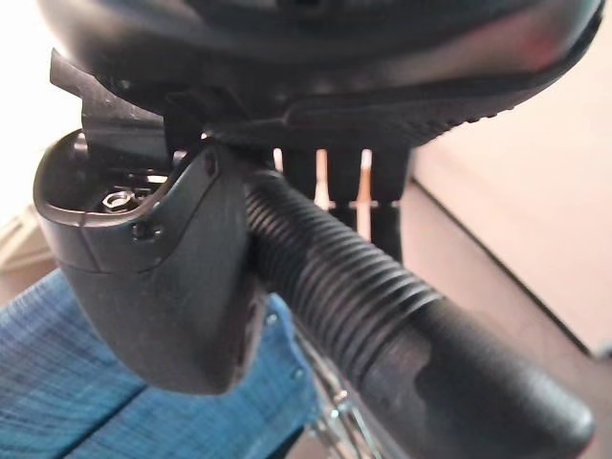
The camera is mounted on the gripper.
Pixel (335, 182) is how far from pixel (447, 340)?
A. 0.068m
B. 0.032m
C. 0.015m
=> A
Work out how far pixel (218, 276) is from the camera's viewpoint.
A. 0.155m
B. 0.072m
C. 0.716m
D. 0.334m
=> B
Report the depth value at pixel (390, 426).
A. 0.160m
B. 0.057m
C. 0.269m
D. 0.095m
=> B
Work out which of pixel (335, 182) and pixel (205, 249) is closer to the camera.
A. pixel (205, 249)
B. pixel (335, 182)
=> A
